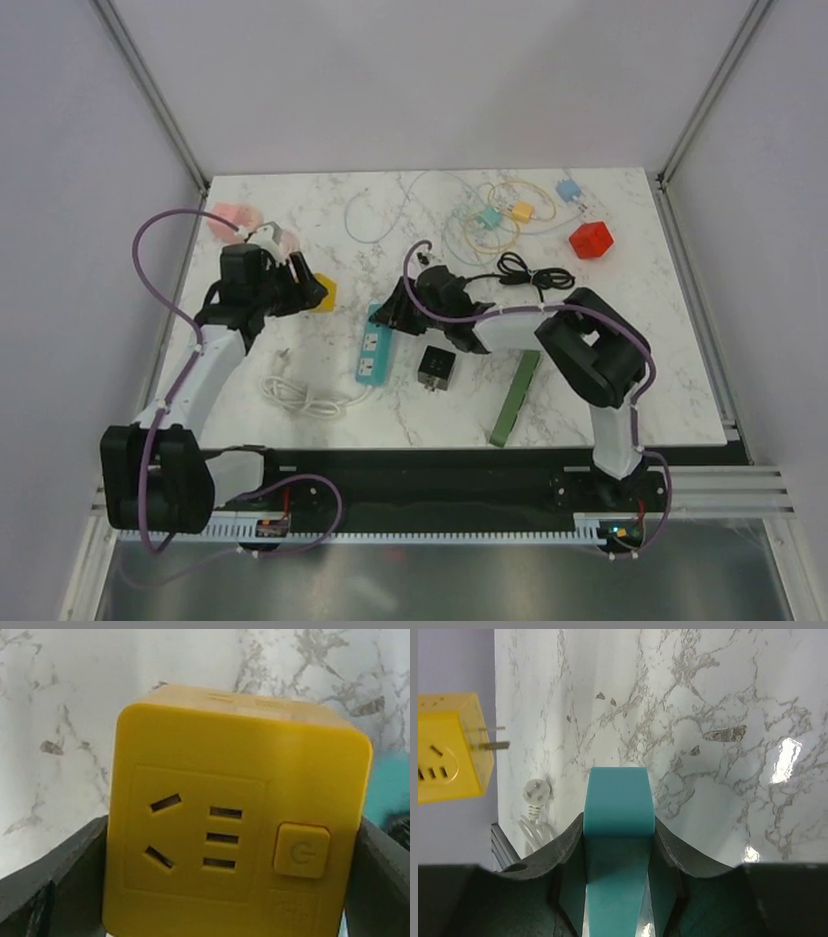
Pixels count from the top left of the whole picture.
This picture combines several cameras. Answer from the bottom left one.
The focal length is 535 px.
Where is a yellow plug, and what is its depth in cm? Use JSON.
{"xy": [234, 822], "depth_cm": 12.1}
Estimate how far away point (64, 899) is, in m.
0.10
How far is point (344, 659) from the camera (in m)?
0.31
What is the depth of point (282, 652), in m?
0.30
